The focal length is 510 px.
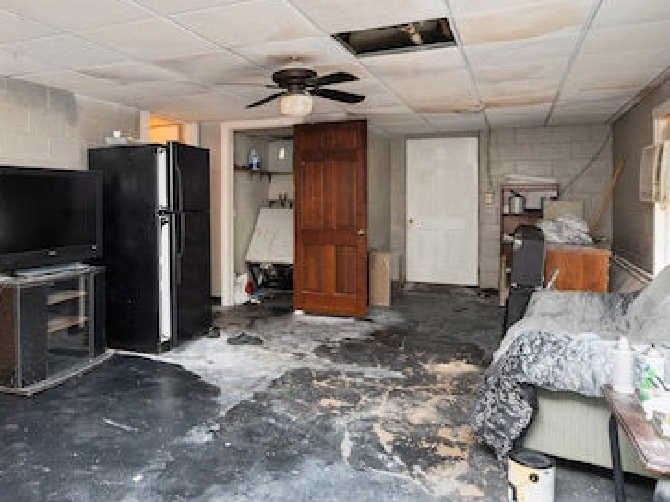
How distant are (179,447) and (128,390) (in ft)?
3.25

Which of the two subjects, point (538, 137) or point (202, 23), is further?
point (538, 137)

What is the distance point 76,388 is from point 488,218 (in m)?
5.83

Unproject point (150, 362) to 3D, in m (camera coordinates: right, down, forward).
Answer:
(-1.57, 0.93, 4.19)

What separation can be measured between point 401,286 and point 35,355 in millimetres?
5266

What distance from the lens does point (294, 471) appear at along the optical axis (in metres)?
2.65

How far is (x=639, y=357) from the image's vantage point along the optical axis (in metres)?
2.38

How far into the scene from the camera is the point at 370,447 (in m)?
2.96

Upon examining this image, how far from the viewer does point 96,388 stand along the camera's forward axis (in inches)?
141

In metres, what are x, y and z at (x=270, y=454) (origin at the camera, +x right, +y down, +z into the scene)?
(-0.37, 1.07, 2.79)

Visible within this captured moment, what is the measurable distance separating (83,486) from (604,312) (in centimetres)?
350

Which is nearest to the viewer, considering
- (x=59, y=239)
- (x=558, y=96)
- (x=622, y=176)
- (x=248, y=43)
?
(x=248, y=43)

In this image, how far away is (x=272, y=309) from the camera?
6.28 m

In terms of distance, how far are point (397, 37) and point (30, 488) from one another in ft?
10.7

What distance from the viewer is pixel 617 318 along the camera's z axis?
386 centimetres

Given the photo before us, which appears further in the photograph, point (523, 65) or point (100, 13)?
point (523, 65)

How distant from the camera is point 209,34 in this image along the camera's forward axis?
2815mm

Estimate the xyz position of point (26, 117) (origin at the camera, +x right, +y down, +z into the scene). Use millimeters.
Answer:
(-2538, -1100, 3779)

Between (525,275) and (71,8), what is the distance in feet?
13.7

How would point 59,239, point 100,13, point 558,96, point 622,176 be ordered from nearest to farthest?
point 100,13 → point 59,239 → point 558,96 → point 622,176

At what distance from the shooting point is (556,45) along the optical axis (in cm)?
343

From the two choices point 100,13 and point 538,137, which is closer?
point 100,13

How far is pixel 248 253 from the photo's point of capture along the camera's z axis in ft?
22.8
